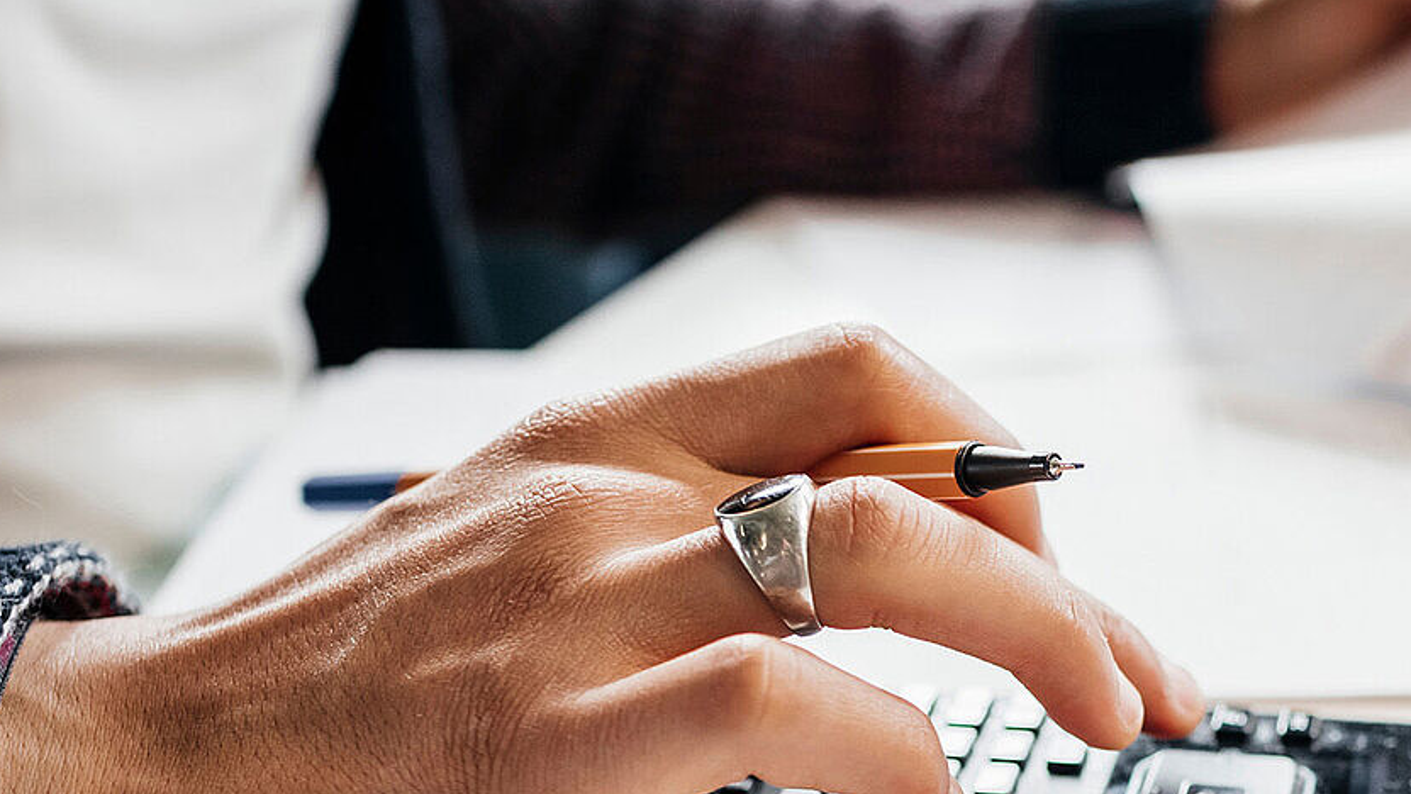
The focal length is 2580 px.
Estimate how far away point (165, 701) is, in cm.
38.6
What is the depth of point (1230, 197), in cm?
59.9
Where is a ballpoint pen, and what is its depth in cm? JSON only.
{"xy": [865, 462], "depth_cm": 40.4}
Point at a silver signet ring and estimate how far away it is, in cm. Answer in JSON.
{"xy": [774, 545], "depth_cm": 37.4}
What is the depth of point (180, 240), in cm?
59.3
